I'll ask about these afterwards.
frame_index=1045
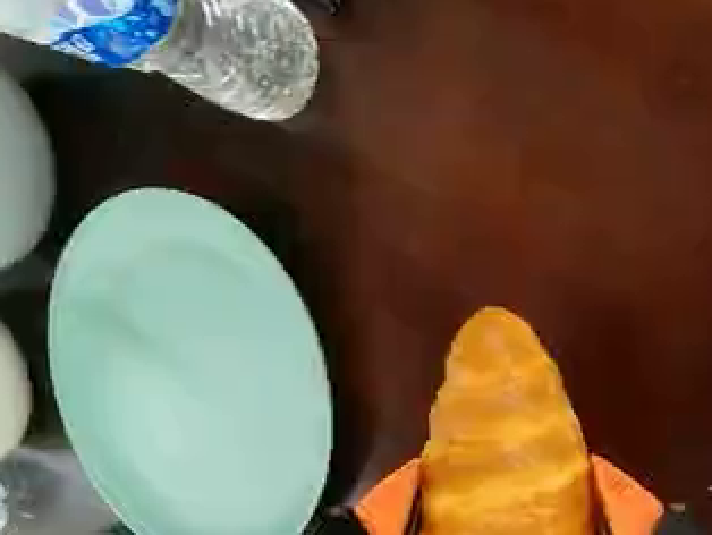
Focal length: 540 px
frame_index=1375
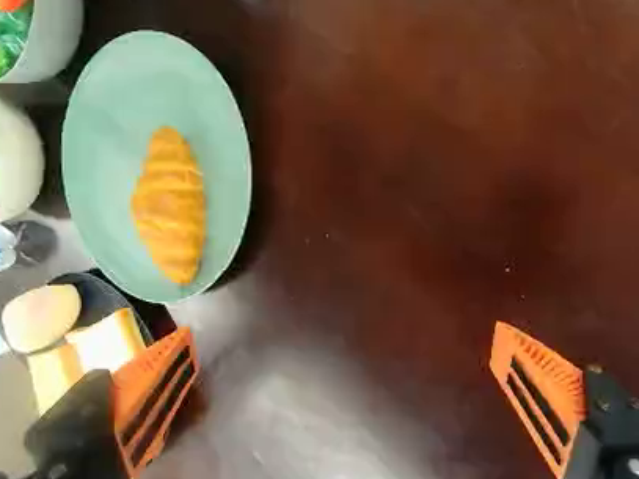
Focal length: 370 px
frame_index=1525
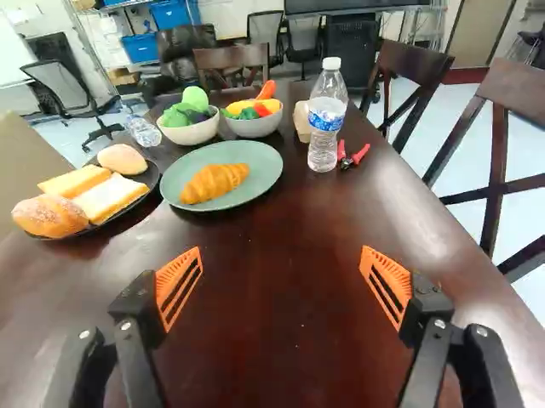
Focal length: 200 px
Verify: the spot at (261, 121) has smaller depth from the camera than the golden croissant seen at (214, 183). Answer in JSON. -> {"value": false}
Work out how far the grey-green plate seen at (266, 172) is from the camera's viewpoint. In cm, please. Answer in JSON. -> {"value_cm": 42.0}
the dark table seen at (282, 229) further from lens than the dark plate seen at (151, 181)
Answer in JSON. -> {"value": false}
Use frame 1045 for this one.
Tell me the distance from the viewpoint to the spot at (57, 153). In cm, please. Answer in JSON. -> {"value_cm": 47.8}
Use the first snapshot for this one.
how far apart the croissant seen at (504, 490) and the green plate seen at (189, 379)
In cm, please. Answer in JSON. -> {"value_cm": 29.2}
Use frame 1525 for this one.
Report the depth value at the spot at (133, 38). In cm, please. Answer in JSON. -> {"value_cm": 255.1}
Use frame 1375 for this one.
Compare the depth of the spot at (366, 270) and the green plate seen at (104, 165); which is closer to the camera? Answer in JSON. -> {"value": "spot at (366, 270)"}
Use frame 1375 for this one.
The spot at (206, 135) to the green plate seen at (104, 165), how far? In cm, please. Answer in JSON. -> {"value_cm": 14.0}
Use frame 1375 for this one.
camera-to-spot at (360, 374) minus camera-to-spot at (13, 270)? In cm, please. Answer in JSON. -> {"value_cm": -23.5}
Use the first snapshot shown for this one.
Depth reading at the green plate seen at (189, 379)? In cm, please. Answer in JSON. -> {"value_cm": 39.9}
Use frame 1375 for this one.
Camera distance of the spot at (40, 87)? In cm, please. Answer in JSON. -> {"value_cm": 47.1}
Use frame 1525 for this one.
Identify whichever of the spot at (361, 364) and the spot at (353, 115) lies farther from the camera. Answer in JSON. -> {"value": "spot at (353, 115)"}
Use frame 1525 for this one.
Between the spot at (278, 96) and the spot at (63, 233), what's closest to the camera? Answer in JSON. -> {"value": "spot at (63, 233)"}
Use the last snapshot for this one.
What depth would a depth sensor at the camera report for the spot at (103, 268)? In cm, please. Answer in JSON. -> {"value_cm": 28.9}
